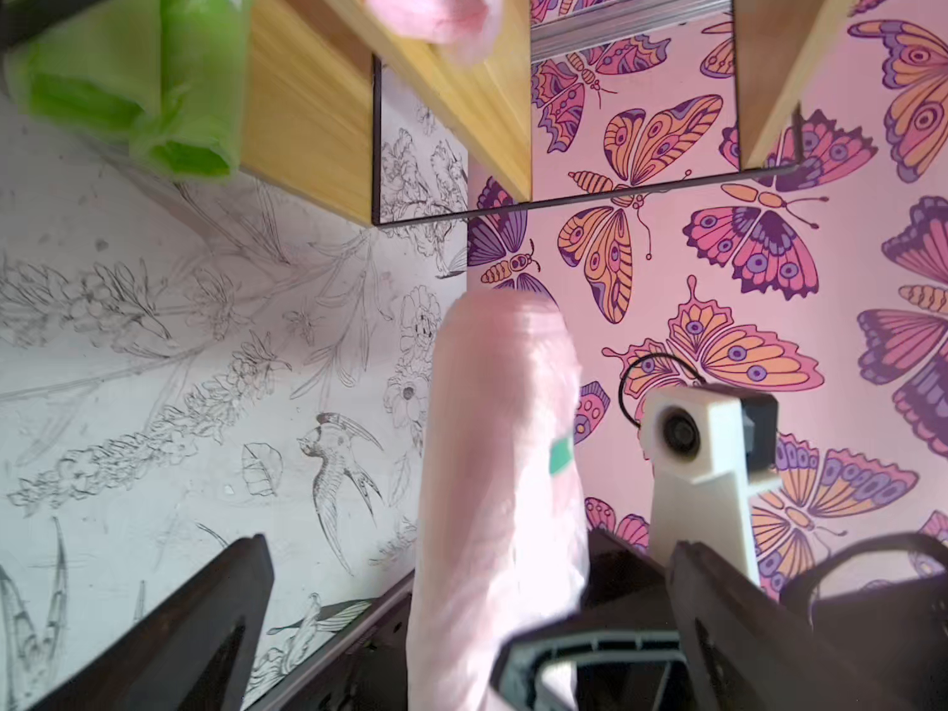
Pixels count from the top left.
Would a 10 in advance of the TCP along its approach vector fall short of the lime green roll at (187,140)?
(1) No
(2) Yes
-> 1
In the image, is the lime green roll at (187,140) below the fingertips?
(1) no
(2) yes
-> 1
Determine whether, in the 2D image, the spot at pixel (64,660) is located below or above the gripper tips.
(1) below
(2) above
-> 1
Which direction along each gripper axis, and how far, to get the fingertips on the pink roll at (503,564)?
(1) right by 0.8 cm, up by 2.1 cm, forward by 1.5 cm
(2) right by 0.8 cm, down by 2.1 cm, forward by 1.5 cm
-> 2
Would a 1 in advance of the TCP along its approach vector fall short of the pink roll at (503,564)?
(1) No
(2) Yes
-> 1
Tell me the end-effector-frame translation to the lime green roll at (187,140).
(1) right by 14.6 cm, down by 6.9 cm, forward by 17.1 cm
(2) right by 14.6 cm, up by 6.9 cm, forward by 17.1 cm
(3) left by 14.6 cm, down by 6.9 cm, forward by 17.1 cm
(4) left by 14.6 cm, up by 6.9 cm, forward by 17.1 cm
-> 4
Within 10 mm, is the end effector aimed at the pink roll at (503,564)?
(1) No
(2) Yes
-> 1
